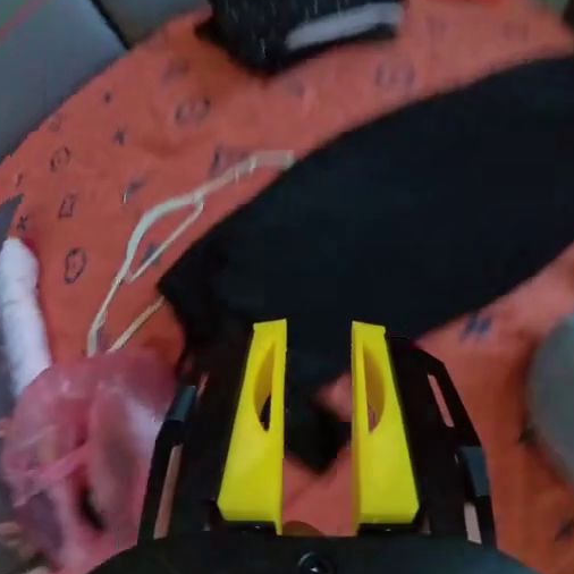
From the viewpoint of this photo, the point at (280, 286) is 31.9cm away.
From the viewpoint of this photo, the point at (251, 263) is 32.6cm away.
From the viewpoint of this photo, the point at (280, 251) is 33.0cm away.
From the viewpoint of this photo, the point at (229, 307) is 31.2cm away.
From the viewpoint of this photo, the point at (225, 262) is 32.8cm away.
From the viewpoint of this photo, the point at (314, 329) is 30.9cm away.
